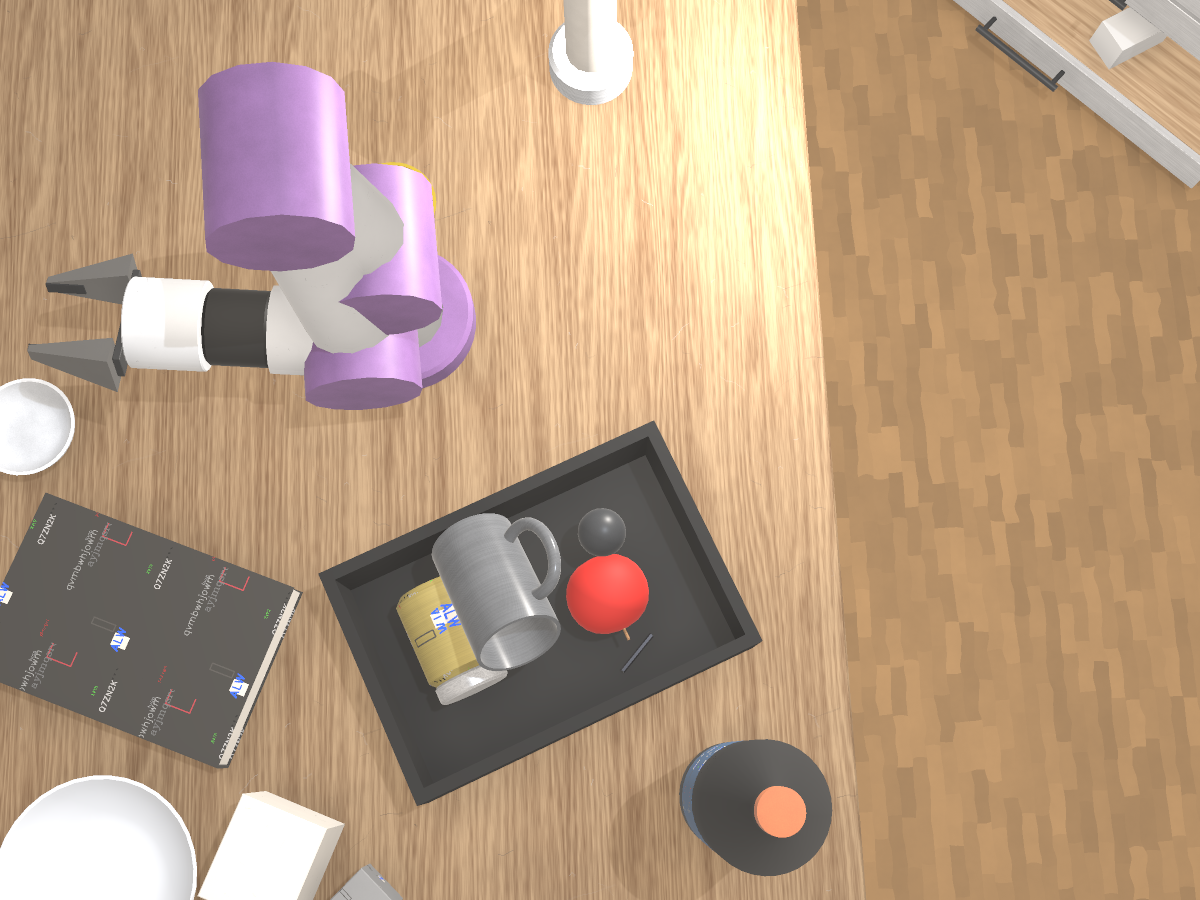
Input: If I drew a straight line from the surface at (87, 441) to the ball @ (601, 532), how long would it be? Tell me briefly.
Output: Roughly 46.8 centimetres in a straight line.
Input: How far off is the jar @ (442, 643) from whoever took this picture? Tell me briefly.
Output: Maybe 108.2 centimetres.
Input: Would the mug @ (499, 588) be more than 200 centimetres from the camera in this shot? Return a boolean.
Output: False
Input: From this vantage point, how far off is the ball @ (601, 532)? Tell me briefly.
Output: Somewhere near 109.0 centimetres.
Input: What is the distance between the mug @ (499, 588) and the surface at (674, 244), measured point to point? Tell me briefly.
Output: Around 38.5 centimetres, point to point.
